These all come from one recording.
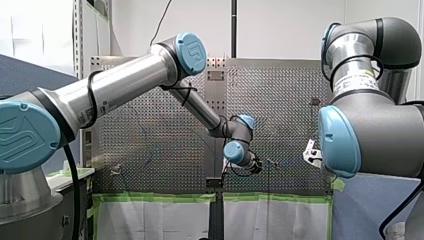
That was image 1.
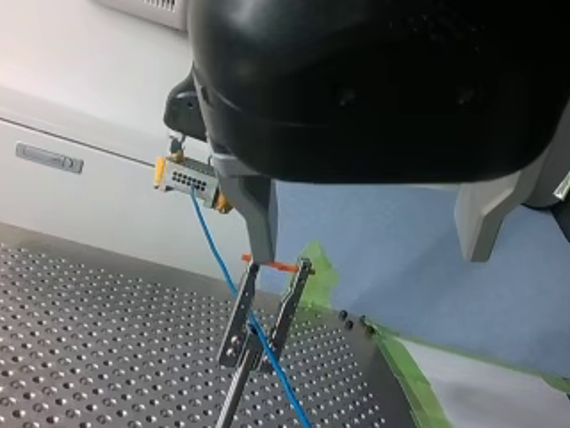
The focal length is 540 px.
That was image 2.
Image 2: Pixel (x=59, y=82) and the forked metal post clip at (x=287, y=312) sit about 1183 millimeters from each other.
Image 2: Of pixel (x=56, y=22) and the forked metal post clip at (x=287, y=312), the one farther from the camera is pixel (x=56, y=22).
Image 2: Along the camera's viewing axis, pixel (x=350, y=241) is 1007 millimeters out.
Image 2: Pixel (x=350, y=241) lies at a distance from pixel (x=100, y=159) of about 503 millimeters.
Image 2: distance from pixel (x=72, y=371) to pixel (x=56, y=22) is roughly 1057 millimeters
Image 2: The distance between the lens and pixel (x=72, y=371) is 415 millimeters.
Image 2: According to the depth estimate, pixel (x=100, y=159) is 1075 millimeters from the camera.
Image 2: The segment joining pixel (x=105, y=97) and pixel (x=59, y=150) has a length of 279 millimeters.
